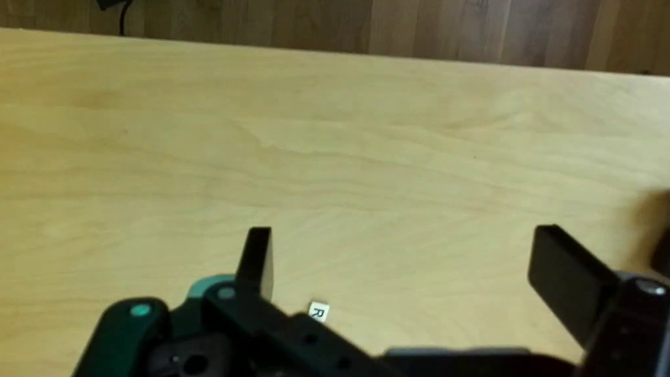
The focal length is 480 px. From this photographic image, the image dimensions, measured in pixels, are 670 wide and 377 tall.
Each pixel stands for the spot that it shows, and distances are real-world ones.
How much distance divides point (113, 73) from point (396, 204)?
28.1 centimetres

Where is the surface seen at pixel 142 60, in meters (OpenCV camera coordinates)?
(-0.163, -0.109, 0.402)

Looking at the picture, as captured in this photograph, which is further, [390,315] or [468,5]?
[468,5]

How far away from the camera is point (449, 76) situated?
0.444 meters

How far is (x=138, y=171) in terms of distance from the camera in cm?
42.8

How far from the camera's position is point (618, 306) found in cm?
10.7

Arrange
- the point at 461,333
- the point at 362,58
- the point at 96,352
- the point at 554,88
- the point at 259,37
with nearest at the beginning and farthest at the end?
the point at 96,352, the point at 362,58, the point at 554,88, the point at 461,333, the point at 259,37

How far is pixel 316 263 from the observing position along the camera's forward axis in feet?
1.578

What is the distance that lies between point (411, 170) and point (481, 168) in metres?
0.070

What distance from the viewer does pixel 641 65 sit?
130.9 centimetres

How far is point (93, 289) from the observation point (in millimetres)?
455

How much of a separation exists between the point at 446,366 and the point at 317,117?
0.359 meters

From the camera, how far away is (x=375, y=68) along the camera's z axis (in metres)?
0.433

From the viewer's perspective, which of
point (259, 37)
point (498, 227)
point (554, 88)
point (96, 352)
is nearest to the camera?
point (96, 352)

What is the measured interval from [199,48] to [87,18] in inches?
32.45

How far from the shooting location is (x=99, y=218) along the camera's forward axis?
436mm

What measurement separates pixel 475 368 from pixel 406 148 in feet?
1.226

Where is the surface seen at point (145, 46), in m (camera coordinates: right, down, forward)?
(-0.159, -0.120, 0.399)

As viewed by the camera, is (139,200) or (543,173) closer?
(139,200)

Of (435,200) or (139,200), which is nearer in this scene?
(139,200)

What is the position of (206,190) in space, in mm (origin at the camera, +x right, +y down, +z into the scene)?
(-119, 2, 443)

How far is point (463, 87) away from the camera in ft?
1.473

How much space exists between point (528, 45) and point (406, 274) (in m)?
0.969
